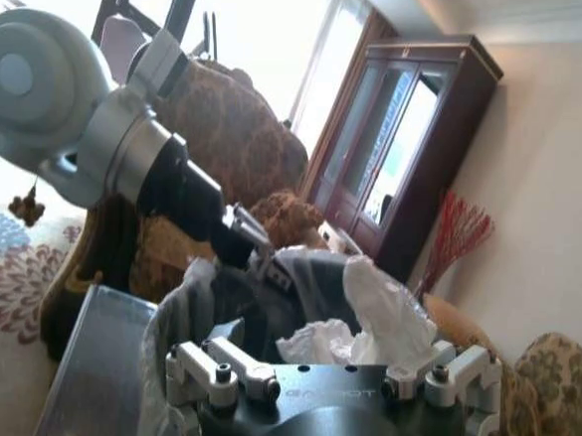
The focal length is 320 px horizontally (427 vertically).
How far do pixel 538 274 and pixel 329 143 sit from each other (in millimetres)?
2573

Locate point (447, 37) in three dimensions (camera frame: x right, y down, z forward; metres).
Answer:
(1.319, -1.147, 2.680)

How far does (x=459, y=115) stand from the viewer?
256.7 cm

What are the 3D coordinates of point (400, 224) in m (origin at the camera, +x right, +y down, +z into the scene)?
(0.914, 0.042, 2.666)

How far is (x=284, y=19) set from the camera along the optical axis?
12.468 ft

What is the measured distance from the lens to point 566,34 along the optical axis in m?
2.258

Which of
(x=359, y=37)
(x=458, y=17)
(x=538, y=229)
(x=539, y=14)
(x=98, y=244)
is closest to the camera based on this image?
(x=98, y=244)

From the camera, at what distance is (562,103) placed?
213.6 centimetres

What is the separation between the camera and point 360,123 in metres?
3.591

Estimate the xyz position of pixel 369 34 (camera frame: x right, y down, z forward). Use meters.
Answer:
(0.973, -1.705, 3.968)

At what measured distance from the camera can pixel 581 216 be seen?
1851mm

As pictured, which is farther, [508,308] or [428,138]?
[428,138]

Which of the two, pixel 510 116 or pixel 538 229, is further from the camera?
pixel 510 116

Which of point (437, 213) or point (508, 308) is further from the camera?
point (437, 213)

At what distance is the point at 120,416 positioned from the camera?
53.6cm

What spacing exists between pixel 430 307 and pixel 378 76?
225.9cm

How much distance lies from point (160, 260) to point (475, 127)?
8.449 feet

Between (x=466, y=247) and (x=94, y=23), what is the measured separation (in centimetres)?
371.5

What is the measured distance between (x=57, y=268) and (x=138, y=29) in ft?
7.303

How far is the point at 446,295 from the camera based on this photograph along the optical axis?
2451mm

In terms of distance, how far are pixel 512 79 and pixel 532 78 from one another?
16.4cm

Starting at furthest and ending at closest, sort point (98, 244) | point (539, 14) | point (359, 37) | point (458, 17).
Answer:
point (359, 37), point (458, 17), point (539, 14), point (98, 244)

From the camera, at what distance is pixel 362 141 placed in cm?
345.7
